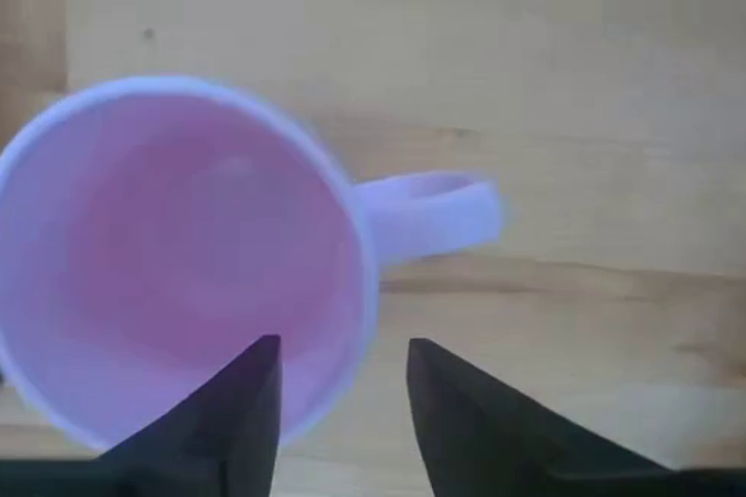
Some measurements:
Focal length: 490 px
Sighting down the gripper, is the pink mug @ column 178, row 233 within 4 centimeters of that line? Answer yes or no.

No

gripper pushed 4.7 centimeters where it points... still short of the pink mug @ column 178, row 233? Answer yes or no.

Yes

